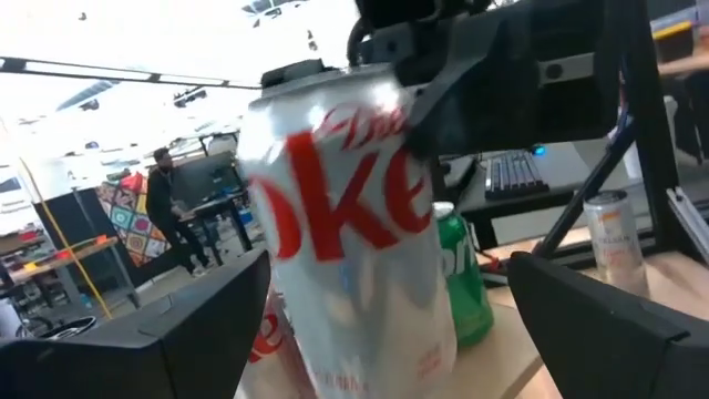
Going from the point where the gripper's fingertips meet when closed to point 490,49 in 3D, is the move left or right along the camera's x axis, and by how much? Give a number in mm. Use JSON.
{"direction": "right", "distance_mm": 41}

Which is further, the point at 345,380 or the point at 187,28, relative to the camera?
the point at 187,28

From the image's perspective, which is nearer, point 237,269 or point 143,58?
point 237,269

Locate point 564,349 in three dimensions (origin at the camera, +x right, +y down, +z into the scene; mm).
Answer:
(48, 34, 82)

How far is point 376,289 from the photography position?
11.7 cm

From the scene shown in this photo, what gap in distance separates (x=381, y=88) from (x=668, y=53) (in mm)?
3134

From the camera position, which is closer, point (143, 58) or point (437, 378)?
point (437, 378)

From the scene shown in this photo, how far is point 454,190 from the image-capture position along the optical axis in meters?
1.049

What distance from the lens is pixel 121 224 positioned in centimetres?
446.3

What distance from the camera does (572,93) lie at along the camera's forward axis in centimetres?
15.0

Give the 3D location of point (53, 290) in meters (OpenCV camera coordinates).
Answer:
(-3.011, 0.871, 3.518)

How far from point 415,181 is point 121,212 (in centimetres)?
526.6

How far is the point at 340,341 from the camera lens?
120mm

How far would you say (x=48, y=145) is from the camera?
408.5 centimetres

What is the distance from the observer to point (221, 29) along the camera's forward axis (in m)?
3.719

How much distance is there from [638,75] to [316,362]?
646 mm

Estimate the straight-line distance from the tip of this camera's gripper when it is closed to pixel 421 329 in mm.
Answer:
32

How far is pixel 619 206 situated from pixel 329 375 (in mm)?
520

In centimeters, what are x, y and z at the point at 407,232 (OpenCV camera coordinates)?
(1.6, 0.9, 11.7)

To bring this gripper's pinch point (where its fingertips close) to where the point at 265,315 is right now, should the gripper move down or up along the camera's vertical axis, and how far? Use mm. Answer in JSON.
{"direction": "down", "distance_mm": 70}

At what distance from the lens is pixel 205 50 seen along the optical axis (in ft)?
12.438

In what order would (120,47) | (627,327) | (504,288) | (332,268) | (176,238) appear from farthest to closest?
(176,238)
(120,47)
(504,288)
(332,268)
(627,327)

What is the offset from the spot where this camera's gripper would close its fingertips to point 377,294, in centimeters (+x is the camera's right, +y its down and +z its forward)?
(-0.4, 1.1, 0.8)

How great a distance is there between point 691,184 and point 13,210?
640.1 cm

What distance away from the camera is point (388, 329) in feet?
0.393

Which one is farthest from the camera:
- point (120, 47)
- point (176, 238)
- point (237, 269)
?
point (176, 238)

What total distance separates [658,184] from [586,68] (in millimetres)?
583
